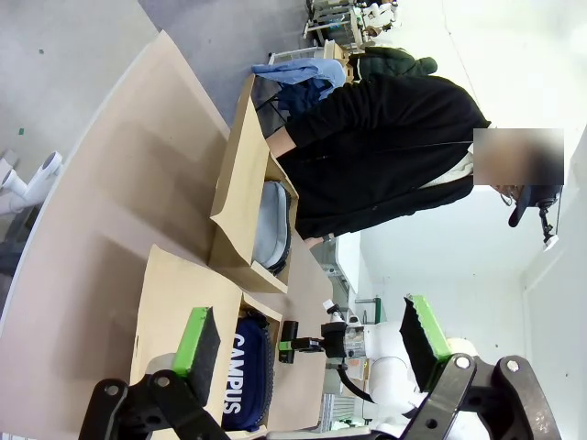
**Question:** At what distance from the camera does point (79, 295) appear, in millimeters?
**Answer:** Looks like 324 millimeters.

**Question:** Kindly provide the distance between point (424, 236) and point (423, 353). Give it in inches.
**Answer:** Roughly 156.3 inches.

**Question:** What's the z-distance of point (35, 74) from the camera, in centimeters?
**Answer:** About 77.5 centimeters from the camera.

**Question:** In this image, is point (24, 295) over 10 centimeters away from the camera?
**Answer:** yes

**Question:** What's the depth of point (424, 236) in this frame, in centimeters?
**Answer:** Close to 378.1 centimeters.

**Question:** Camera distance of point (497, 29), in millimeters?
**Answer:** Maybe 2917 millimeters.

